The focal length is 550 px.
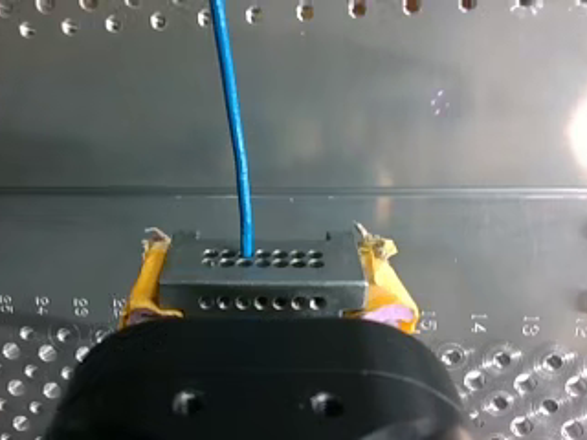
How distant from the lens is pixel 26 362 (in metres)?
0.269

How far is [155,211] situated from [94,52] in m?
0.072

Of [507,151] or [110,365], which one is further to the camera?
[507,151]

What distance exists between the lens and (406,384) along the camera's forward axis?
0.249 ft

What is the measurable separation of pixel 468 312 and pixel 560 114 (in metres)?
0.084

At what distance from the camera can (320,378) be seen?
0.249 ft

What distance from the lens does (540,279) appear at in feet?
0.739

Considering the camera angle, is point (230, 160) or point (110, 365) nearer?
point (110, 365)

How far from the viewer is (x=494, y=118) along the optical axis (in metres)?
0.216

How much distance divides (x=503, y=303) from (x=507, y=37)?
10.3 centimetres

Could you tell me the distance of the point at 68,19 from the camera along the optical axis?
9.14 inches

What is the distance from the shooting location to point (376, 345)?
0.269 feet

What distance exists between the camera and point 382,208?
0.750ft

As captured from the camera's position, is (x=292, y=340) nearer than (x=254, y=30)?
Yes

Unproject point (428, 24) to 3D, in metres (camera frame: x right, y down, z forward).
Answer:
(0.050, -0.073, 0.212)

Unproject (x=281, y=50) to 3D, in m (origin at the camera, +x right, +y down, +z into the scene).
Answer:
(-0.005, -0.067, 0.222)

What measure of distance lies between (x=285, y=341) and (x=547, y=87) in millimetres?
173

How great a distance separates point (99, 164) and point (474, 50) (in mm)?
161

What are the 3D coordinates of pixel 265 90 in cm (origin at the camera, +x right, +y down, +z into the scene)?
(-1.2, -5.3, 22.6)

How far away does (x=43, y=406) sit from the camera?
0.272m

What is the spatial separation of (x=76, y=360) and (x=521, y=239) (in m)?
0.210
